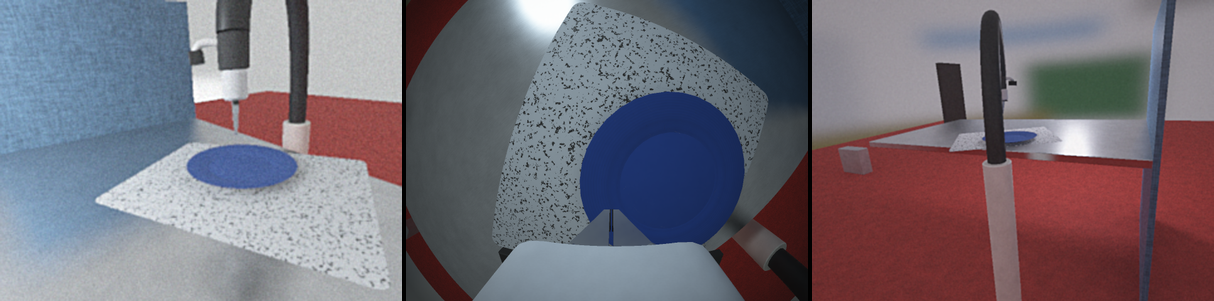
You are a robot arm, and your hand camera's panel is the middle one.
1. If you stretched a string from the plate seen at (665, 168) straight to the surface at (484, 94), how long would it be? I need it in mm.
About 318 mm.
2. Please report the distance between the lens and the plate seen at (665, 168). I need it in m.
About 0.235 m.
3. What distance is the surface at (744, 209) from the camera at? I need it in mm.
About 241 mm.
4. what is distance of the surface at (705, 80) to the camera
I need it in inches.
About 8.7 in.
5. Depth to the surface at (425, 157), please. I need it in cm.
About 26.7 cm.
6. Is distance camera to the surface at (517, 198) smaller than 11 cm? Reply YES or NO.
NO.
